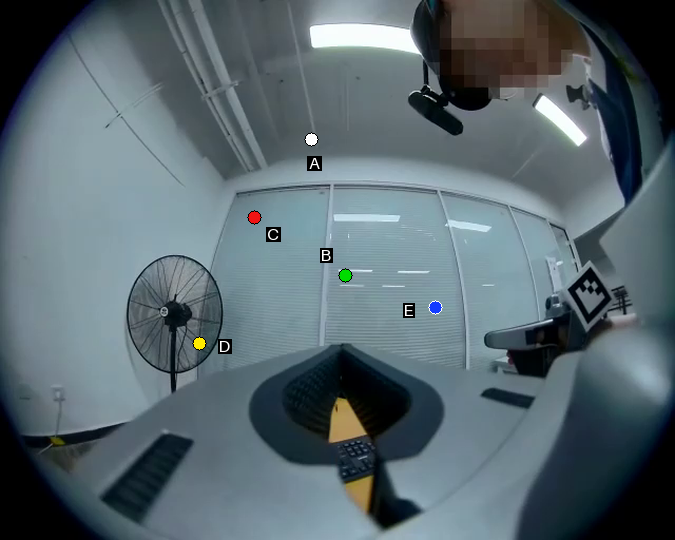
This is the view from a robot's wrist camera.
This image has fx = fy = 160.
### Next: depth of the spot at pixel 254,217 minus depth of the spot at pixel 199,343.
486 millimetres.

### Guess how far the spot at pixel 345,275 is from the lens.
1089 millimetres.

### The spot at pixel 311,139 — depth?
1469 millimetres.

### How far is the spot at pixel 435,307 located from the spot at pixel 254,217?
1585 millimetres.

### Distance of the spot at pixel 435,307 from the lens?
991 millimetres.

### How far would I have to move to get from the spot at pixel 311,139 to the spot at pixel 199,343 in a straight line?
2130 millimetres.

